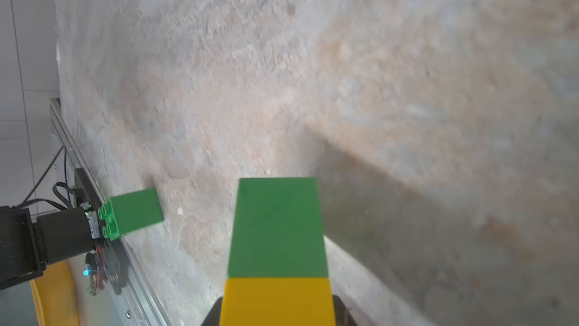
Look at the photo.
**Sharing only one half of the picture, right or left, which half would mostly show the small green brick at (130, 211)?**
left

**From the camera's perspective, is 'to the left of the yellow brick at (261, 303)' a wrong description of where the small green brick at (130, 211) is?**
no

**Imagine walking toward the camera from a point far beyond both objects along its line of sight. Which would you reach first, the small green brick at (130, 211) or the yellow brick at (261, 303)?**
the small green brick

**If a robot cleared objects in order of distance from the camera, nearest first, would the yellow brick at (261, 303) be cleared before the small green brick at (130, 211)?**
yes

